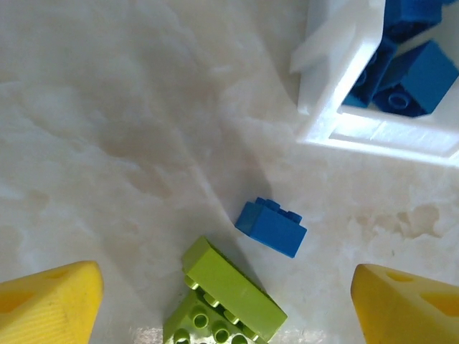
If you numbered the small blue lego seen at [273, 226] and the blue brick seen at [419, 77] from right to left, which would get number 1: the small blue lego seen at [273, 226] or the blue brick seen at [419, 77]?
the blue brick
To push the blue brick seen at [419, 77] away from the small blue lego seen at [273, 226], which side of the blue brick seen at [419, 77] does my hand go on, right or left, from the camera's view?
left
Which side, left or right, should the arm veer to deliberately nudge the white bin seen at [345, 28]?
right
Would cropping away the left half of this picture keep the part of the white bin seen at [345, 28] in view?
yes
